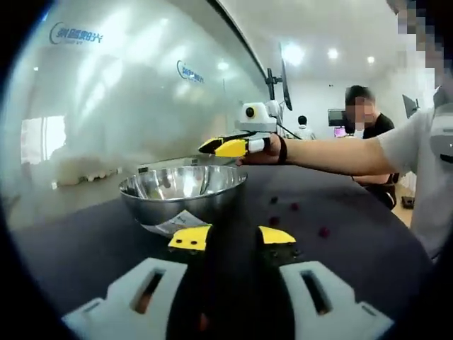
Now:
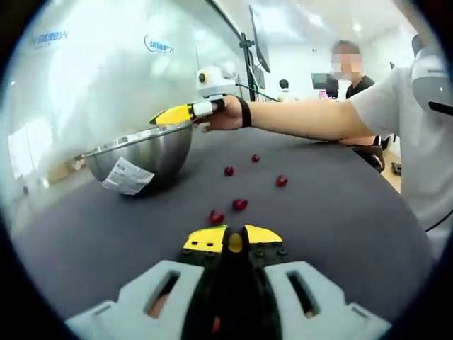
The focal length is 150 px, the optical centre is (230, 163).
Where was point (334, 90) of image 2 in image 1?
[349, 127]
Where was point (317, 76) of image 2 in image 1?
[333, 112]
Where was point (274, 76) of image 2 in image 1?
[294, 112]
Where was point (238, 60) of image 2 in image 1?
[258, 93]
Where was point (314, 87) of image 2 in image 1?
[330, 124]
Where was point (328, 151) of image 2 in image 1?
[354, 199]
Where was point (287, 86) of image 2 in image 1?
[305, 122]
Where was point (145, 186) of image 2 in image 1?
hidden
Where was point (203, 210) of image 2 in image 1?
hidden
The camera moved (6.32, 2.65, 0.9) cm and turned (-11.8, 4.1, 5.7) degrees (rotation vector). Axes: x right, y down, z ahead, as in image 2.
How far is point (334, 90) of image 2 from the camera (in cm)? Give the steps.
Same point in image 1: (349, 127)
Lens distortion: too large to triangulate
Depth: about 234.2 cm
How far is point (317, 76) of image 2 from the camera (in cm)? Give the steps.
Same point in image 1: (333, 112)
Lens distortion: too large to triangulate
Depth: about 236.6 cm
